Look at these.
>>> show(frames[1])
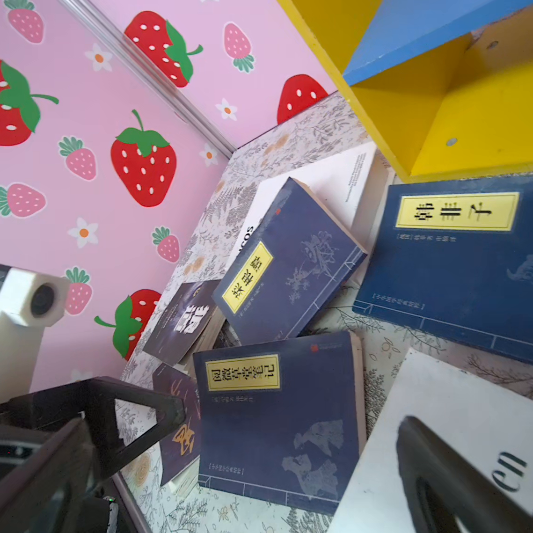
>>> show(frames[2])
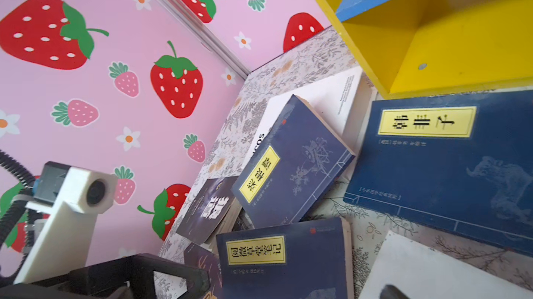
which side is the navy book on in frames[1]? right
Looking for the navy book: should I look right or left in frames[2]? right
